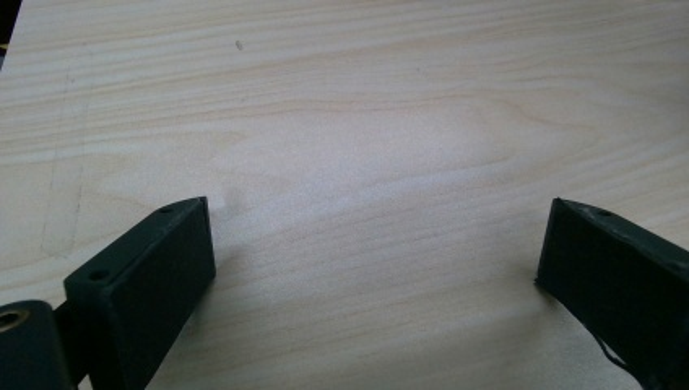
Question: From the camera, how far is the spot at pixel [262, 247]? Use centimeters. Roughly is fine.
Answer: 10

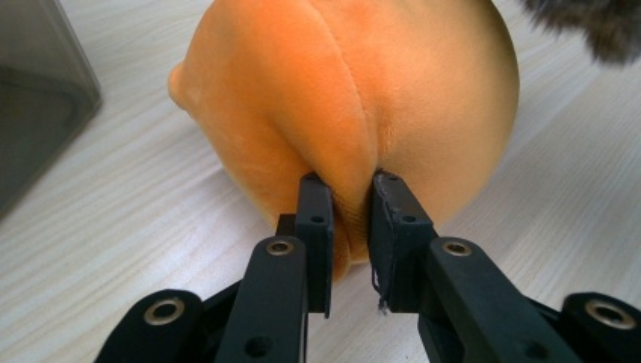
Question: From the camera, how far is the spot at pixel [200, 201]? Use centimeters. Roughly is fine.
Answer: 17

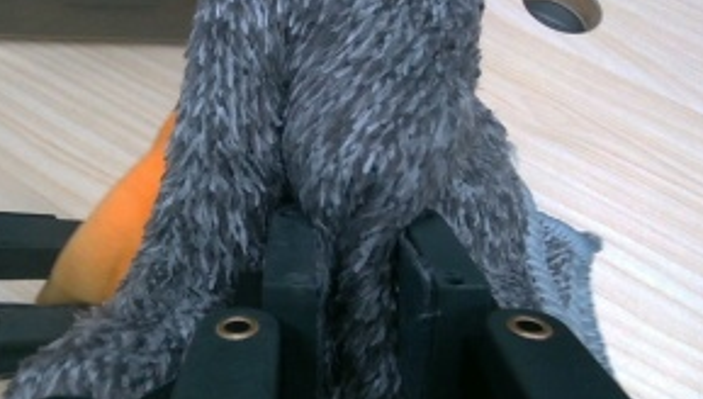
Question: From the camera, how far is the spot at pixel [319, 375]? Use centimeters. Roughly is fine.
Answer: 9

